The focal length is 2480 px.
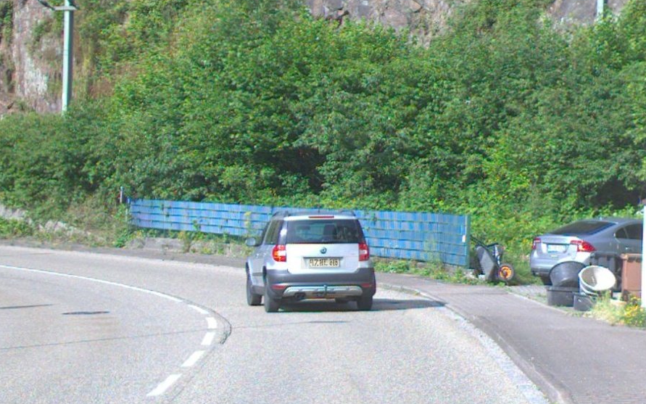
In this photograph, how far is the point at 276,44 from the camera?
69.5 metres

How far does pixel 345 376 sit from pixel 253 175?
40.4 meters

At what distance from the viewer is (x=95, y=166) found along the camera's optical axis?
3005 inches

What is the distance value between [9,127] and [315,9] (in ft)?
41.8

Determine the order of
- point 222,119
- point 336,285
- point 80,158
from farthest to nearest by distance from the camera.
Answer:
point 80,158 > point 222,119 > point 336,285

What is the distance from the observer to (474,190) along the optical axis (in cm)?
6126

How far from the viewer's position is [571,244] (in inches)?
1911

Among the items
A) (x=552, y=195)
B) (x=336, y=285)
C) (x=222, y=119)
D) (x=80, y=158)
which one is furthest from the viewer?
(x=80, y=158)

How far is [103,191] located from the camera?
7564 cm

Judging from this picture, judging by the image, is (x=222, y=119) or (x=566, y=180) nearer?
(x=566, y=180)

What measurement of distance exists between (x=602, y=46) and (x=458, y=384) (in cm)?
3722

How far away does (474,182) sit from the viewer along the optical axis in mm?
61451

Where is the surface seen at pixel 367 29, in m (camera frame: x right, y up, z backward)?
(1.17, 4.54, -66.01)

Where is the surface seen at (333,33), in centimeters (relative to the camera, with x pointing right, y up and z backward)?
(28, 440, -6561)

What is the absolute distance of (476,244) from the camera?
50.3 meters

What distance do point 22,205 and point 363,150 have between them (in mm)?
17427

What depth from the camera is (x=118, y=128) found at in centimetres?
7388

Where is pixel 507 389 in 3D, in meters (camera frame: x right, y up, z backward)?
(1.74, -1.76, -23.42)

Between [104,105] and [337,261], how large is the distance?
120ft

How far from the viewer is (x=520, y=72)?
6187cm

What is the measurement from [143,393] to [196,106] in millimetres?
46417

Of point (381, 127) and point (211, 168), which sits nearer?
point (381, 127)
